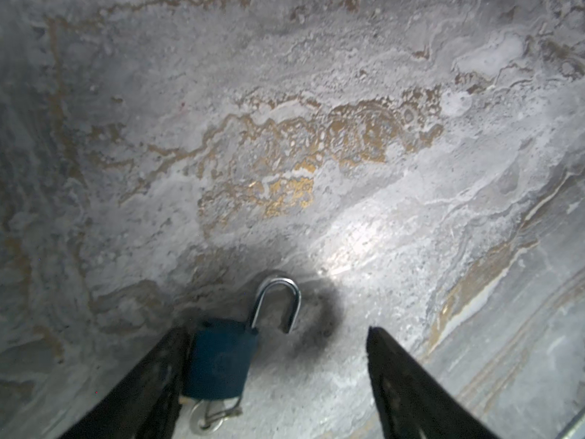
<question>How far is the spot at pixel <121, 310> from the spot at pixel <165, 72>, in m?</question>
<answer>It's about 0.089 meters.</answer>
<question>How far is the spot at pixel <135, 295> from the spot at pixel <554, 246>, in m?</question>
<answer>It's about 0.207 meters.</answer>
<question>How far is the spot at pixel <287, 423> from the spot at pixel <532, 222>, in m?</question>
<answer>It's about 0.153 meters.</answer>
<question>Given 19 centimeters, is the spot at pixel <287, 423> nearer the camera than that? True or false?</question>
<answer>True.</answer>
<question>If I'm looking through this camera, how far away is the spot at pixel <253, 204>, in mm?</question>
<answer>Somewhere near 103 millimeters.</answer>
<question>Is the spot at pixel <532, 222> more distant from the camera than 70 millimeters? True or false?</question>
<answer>True.</answer>
